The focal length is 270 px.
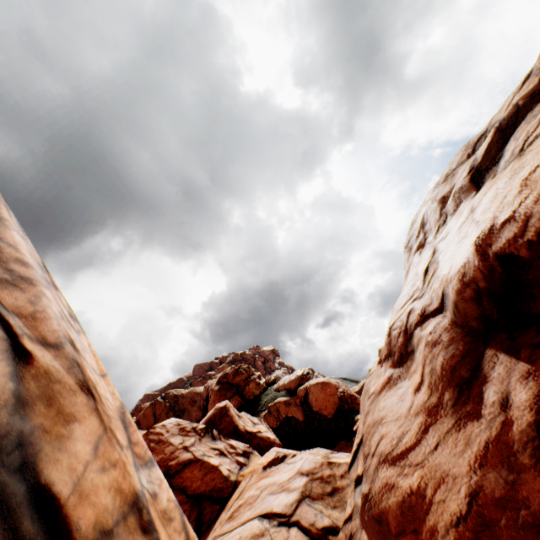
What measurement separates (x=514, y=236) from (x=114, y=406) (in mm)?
8784

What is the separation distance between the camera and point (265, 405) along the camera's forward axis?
47781 mm

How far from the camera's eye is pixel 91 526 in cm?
347

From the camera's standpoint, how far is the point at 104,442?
14.9ft

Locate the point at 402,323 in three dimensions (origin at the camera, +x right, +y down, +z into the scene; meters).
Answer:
(4.21, 1.70, 8.55)

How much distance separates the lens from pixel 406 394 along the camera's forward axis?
6961 mm

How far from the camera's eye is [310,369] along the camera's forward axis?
48.0 meters

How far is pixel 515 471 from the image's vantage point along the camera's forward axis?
3.61 meters

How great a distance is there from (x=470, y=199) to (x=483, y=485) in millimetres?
8316

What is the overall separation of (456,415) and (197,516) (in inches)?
571

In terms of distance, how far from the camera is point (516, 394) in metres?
4.05

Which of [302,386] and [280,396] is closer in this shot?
[302,386]

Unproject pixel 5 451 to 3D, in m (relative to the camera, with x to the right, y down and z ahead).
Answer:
(-2.86, 1.97, 2.92)

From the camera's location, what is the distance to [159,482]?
19.9ft

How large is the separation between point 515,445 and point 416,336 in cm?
386

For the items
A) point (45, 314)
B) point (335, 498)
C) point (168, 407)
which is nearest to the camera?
point (45, 314)

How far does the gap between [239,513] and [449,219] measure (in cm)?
1409

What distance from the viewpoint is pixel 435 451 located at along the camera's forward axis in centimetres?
475

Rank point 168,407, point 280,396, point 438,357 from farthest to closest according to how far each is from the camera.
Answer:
point 168,407
point 280,396
point 438,357

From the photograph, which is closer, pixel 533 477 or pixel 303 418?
pixel 533 477

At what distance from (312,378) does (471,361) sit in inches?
1726

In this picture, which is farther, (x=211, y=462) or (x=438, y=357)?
(x=211, y=462)

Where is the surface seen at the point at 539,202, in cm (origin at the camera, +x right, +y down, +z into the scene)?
(419, -104, 420)
